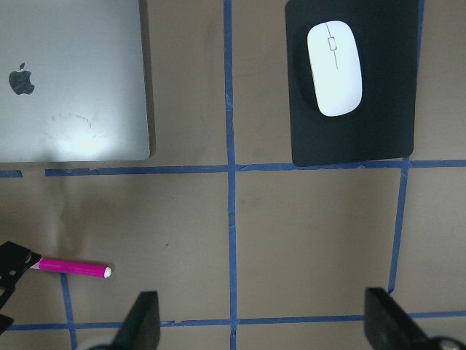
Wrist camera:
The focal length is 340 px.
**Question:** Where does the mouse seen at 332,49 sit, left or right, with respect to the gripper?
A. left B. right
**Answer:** B.

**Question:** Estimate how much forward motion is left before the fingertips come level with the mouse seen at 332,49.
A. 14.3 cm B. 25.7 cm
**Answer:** B.

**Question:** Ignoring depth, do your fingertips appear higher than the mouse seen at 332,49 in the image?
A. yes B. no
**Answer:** B.

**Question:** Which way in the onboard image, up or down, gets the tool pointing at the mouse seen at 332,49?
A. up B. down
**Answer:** A.

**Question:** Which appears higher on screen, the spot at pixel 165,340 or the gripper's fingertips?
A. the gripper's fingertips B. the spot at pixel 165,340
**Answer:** A.

